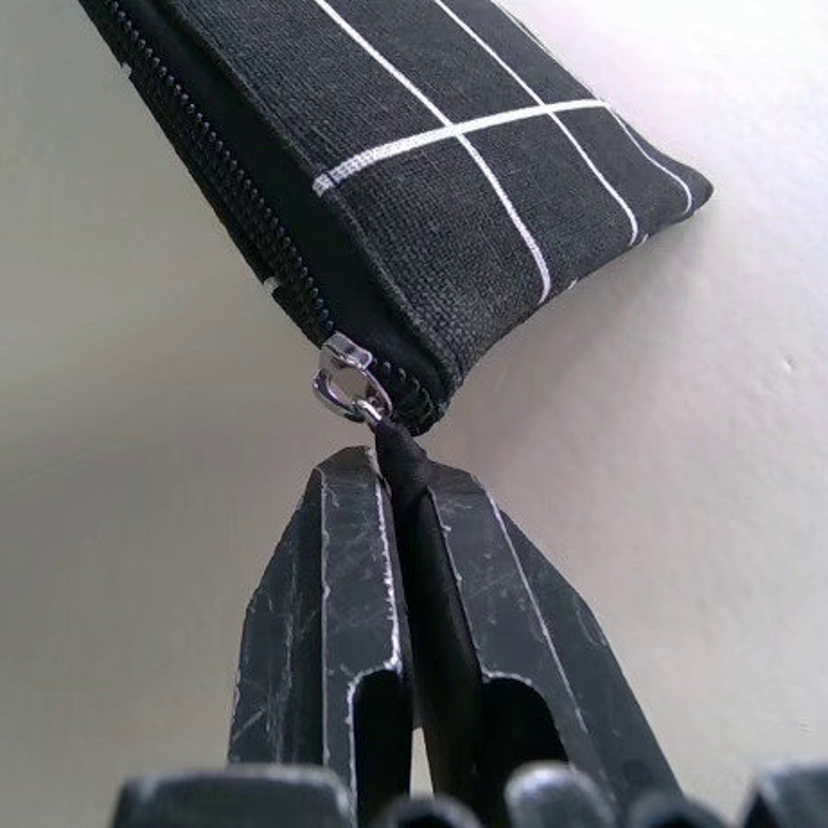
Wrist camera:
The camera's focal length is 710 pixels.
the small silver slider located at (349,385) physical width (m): 0.012
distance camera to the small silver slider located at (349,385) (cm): 9.5
